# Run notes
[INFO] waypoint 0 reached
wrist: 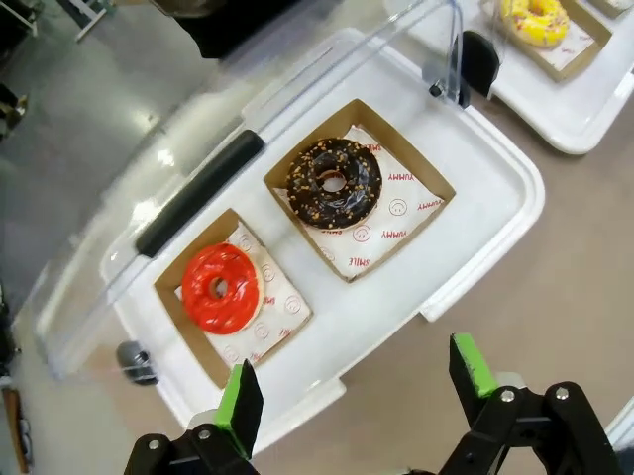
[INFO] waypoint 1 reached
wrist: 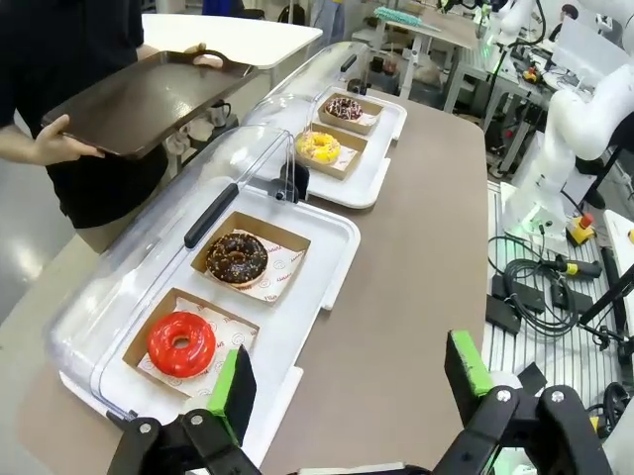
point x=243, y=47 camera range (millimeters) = 1203
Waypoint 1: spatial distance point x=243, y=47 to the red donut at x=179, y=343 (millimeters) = 1166
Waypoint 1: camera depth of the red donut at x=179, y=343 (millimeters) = 433
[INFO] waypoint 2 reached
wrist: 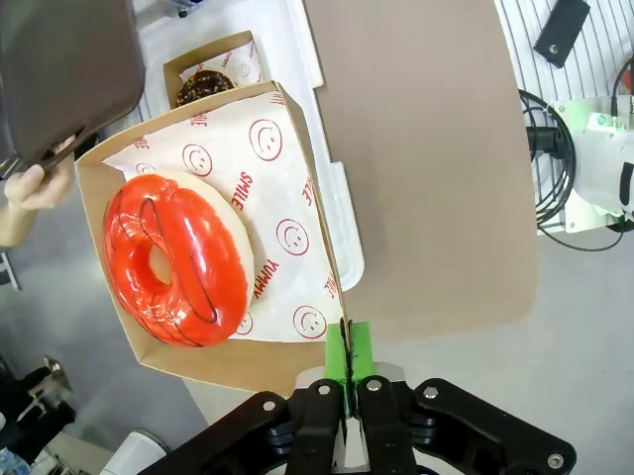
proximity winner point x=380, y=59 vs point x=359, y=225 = point x=380, y=59
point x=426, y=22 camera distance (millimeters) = 377
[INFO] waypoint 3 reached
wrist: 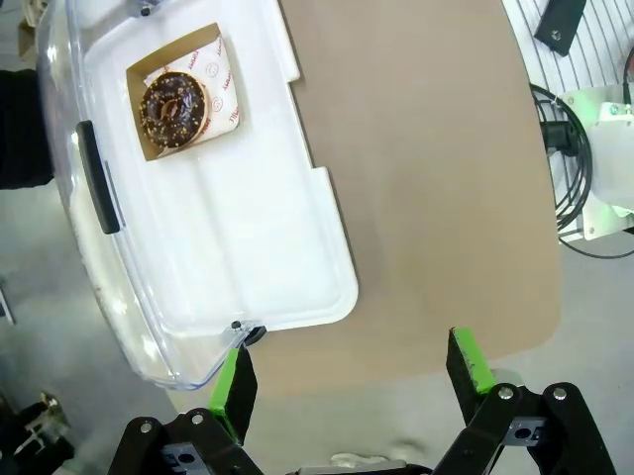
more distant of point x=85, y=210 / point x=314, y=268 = point x=314, y=268
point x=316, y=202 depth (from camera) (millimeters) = 399
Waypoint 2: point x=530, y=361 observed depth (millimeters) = 1273
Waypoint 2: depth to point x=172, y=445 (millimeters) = 2410
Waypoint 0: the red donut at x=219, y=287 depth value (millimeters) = 354
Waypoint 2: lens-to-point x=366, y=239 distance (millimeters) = 499
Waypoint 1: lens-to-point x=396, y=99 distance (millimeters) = 1008
